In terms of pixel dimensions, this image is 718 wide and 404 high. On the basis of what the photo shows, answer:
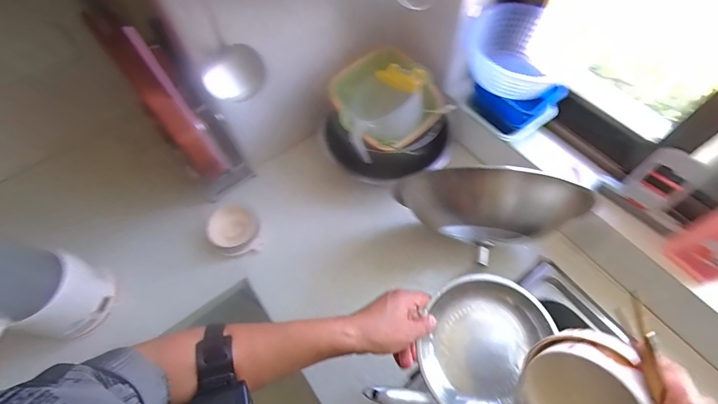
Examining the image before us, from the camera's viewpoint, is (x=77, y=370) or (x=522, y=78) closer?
(x=77, y=370)

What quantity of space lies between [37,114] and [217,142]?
0.450 m

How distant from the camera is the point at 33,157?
0.915m

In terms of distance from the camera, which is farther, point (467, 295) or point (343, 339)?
point (467, 295)

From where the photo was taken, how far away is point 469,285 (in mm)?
494

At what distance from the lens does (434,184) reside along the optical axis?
22.27 inches

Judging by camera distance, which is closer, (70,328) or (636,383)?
(636,383)

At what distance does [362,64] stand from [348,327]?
542 millimetres

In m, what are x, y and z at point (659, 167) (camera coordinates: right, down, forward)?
(0.515, -0.060, 0.595)

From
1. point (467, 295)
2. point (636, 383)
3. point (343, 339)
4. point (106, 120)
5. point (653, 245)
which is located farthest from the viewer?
point (106, 120)

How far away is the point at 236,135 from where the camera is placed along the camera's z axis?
74.2 cm

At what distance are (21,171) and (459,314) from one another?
1.159 meters

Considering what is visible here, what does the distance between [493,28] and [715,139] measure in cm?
39.8

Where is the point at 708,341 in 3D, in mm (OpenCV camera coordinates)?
(623, 248, 619)

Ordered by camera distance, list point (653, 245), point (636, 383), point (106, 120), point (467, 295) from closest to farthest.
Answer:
point (636, 383)
point (467, 295)
point (653, 245)
point (106, 120)

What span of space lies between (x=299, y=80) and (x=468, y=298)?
1.854ft

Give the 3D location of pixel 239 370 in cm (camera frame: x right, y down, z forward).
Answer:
(-13.1, 18.4, 38.1)

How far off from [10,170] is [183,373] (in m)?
0.958

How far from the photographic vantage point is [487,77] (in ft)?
2.255

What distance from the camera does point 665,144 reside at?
0.586 meters

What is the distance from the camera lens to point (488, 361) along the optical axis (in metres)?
0.559

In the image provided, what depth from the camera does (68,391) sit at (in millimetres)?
276

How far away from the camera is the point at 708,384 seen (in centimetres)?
61.0
